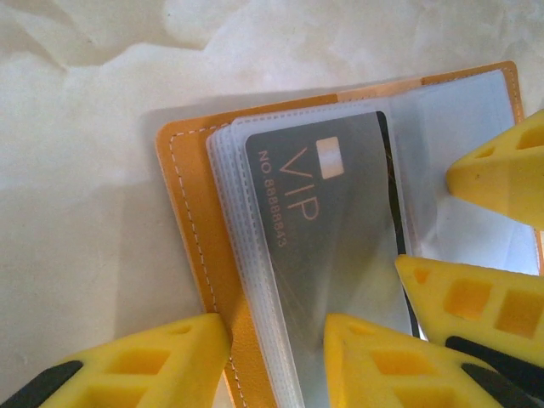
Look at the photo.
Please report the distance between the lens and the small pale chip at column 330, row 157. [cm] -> 9.5 centimeters
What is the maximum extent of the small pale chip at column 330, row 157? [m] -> 0.011 meters
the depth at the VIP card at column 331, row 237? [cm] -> 9.6 centimeters
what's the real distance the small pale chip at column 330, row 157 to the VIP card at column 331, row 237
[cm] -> 2.3 centimeters
